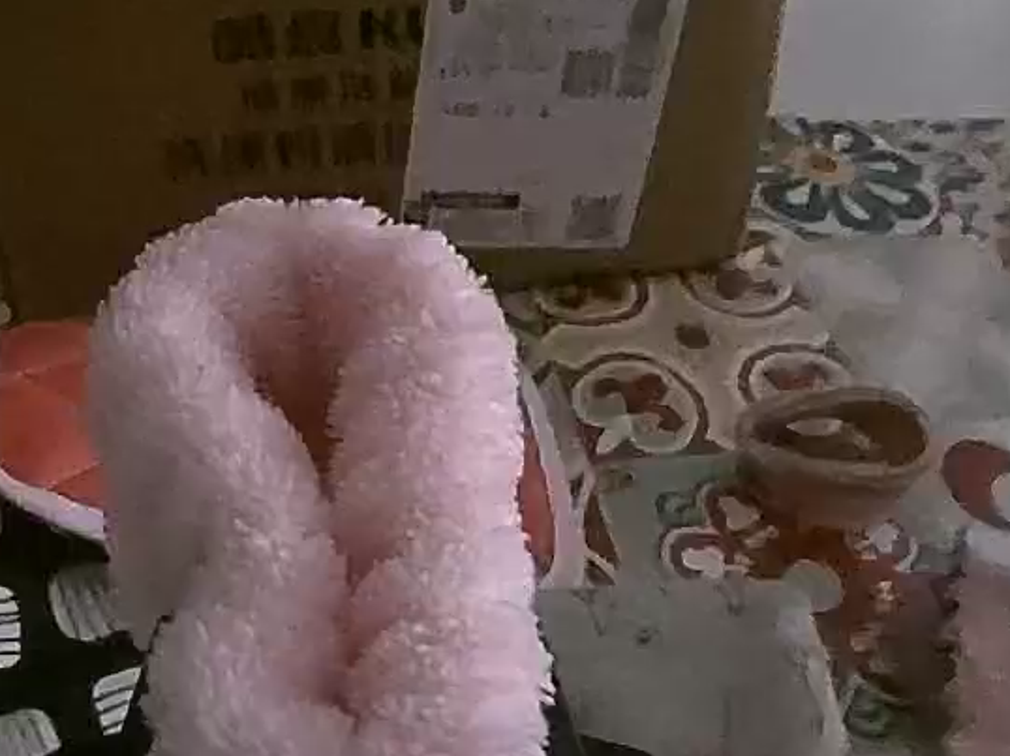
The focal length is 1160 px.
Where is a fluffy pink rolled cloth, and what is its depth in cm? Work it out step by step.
Location: (323, 550)
Endpoints: (143, 641), (533, 602)
Size in pixels = √((533 − 143)² + (641 − 602)²) = 392 px
Actual size ≈ 3.4 cm
Distance from the camera = focal length × actual size ÷ size in pixels = 1160 × 3.4 ÷ 392 = 10.1 cm
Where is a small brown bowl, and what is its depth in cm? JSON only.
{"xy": [840, 447], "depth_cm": 29.1}
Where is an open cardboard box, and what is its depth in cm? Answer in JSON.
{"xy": [361, 25], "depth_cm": 29.5}
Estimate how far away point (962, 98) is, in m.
0.482
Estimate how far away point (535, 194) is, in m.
0.338
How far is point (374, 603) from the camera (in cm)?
9.6
